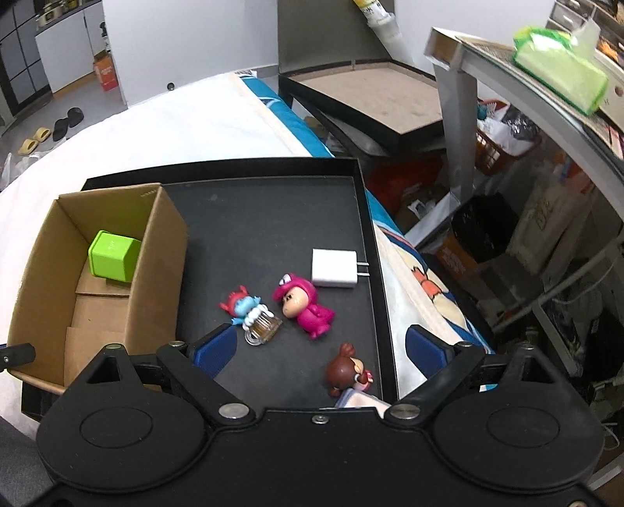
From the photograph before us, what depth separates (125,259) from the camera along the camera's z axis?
252 millimetres

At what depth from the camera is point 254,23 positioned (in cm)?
117.3

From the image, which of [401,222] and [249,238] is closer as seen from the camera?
[249,238]

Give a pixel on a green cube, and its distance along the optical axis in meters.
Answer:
(113,256), 0.247 meters

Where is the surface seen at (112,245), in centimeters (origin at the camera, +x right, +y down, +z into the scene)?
(-22.0, -1.3, 25.2)

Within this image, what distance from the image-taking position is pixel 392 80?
0.67 metres

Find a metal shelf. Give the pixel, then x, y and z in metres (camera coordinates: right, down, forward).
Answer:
(527, 90), at (0.184, -0.150, 0.178)

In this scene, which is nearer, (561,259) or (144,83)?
(561,259)

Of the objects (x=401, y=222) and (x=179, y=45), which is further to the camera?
(x=179, y=45)

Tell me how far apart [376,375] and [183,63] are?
165.8 cm

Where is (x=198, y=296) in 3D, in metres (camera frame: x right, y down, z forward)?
(-0.132, 0.042, 0.295)

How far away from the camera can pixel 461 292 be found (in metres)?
0.76

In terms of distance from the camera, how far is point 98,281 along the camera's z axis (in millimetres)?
276

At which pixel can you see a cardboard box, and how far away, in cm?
(156, 273), 22.8 cm

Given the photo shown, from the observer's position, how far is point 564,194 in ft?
1.31

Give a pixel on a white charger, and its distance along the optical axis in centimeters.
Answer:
(334, 268), 30.3 centimeters

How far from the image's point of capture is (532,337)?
0.64 metres

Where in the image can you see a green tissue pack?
[562, 76]

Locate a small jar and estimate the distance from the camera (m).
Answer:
(254, 316), 0.269 m

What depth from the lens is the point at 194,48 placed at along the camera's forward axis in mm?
1126

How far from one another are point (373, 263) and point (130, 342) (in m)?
0.25

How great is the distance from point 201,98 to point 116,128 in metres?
0.20

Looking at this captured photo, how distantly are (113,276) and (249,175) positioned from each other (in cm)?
21.8
